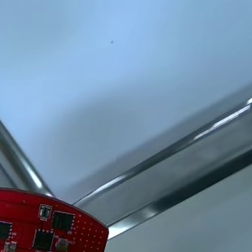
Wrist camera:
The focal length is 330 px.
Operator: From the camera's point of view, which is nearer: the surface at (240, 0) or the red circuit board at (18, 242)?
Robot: The red circuit board at (18, 242) is in front.
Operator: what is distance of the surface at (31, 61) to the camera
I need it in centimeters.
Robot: That's 18.8 cm.
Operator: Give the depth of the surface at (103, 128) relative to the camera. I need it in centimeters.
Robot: About 21.3 cm.
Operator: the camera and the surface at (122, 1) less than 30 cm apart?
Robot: Yes
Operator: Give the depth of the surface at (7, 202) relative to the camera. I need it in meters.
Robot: I'd say 0.101 m.
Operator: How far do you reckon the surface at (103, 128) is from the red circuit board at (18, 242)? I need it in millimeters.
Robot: The distance is about 117 mm.
